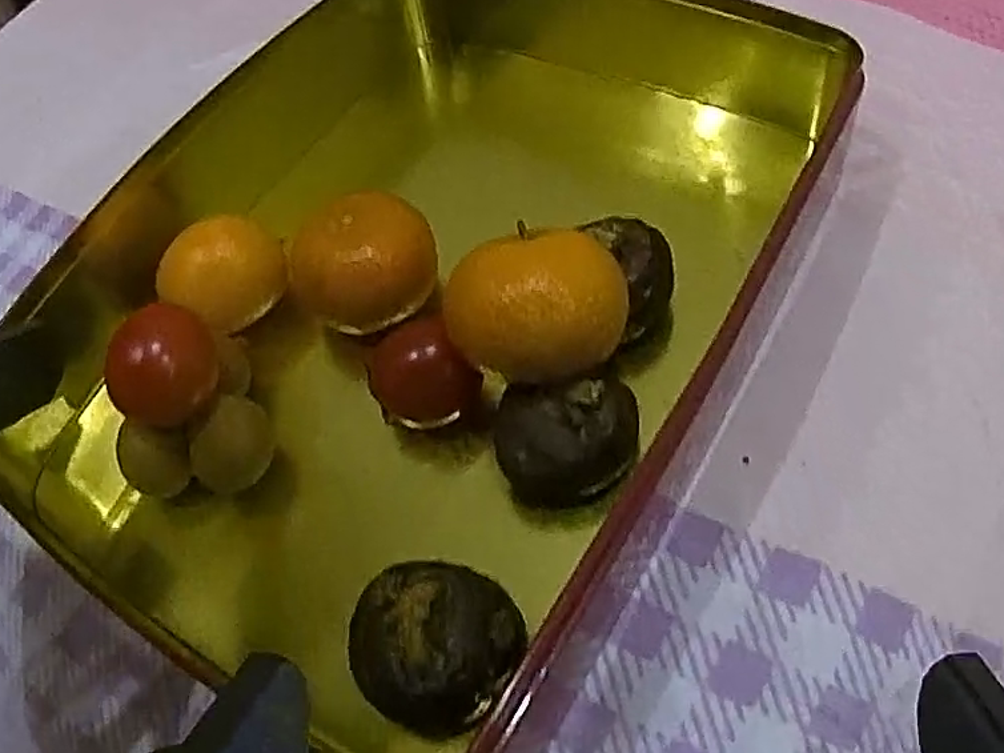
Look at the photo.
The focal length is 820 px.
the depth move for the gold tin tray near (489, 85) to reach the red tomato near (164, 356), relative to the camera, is closer
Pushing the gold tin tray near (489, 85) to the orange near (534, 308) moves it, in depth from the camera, closer
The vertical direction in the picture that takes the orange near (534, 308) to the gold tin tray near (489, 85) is up.
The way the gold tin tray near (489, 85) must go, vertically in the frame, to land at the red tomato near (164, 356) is down.
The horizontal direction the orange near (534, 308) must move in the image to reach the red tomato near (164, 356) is left.
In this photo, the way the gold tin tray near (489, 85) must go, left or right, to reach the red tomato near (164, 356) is left.
